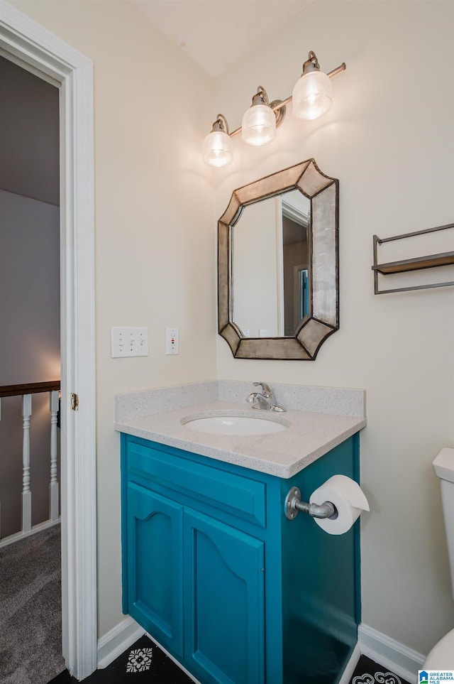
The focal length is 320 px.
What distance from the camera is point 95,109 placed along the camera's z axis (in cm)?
118

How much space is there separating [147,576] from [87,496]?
1.21ft

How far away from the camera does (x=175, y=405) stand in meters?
1.44

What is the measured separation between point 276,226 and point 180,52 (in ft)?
3.13

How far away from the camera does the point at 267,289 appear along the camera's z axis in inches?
59.4

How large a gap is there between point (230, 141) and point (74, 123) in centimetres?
70

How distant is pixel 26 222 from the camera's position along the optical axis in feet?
9.19

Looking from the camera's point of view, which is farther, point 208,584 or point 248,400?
point 248,400

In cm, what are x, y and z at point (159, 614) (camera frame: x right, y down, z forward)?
(-24, 95, 112)

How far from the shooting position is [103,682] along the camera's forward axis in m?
1.10

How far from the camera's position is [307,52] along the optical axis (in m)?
1.37

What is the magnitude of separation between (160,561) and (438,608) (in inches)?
37.2

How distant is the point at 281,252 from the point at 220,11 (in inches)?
40.7

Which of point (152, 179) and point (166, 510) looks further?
point (152, 179)

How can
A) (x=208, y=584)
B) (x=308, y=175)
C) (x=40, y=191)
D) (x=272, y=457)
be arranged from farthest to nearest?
1. (x=40, y=191)
2. (x=308, y=175)
3. (x=208, y=584)
4. (x=272, y=457)

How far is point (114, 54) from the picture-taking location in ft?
4.08

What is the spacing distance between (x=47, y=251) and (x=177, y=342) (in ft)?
7.10

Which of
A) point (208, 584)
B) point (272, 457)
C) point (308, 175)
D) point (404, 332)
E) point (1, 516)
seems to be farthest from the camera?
point (1, 516)

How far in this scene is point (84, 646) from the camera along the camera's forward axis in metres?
1.11

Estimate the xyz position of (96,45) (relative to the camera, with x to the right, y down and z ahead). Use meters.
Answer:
(-0.49, -1.10, 1.19)

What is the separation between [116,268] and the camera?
1.24 m

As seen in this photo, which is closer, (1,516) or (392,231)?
(392,231)

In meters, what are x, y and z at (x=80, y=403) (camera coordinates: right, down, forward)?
(-0.51, 0.21, 1.12)
